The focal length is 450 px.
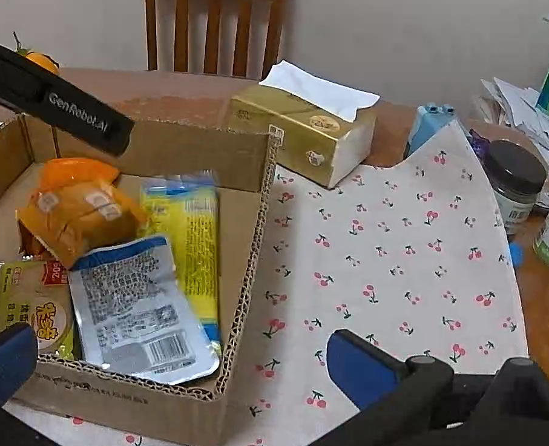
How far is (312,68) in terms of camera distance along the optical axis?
1.259 m

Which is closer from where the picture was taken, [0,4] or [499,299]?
[499,299]

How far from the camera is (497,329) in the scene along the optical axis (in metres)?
0.341

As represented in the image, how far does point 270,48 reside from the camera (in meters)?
1.136

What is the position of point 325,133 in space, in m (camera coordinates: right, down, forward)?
(0.051, -0.084, 0.424)

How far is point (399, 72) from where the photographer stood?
1.245 m

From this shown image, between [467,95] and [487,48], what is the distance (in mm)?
164

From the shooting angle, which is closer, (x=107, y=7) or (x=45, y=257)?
(x=45, y=257)

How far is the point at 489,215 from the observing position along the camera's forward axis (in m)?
0.391

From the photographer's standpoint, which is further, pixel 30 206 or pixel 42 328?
pixel 30 206

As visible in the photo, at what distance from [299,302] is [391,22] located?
1.062 metres

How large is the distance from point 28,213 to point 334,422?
0.878 feet

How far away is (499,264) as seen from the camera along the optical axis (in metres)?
0.365

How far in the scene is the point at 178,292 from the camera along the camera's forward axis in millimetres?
288

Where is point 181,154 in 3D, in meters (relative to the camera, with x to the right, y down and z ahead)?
(-0.084, -0.063, 0.401)

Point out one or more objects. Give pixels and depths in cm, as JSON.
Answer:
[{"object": "cherry-print cloth", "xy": [399, 247], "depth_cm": 40.7}]

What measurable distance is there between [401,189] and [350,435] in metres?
0.430

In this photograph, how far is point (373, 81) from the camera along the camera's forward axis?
127.3cm
